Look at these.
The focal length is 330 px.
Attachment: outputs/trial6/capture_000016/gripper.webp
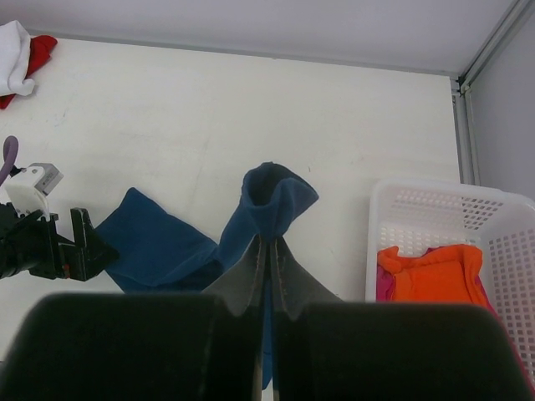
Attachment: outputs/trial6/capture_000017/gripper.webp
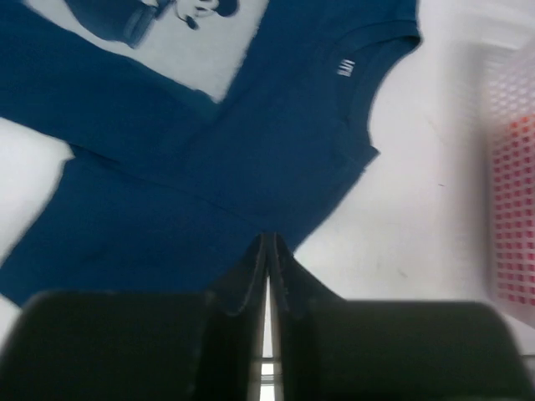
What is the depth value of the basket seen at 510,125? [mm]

approx. 340 mm

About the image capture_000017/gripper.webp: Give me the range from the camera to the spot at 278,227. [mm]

approx. 303 mm

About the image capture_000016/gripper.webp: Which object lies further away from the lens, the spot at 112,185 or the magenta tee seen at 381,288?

the spot at 112,185

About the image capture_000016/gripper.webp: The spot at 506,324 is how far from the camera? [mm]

approx. 499 mm

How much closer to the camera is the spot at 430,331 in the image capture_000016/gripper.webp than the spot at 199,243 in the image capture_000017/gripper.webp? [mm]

252 mm

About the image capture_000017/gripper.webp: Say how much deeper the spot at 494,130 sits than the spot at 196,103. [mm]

approx. 65 mm

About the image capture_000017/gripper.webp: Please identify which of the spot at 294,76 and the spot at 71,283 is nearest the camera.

the spot at 71,283

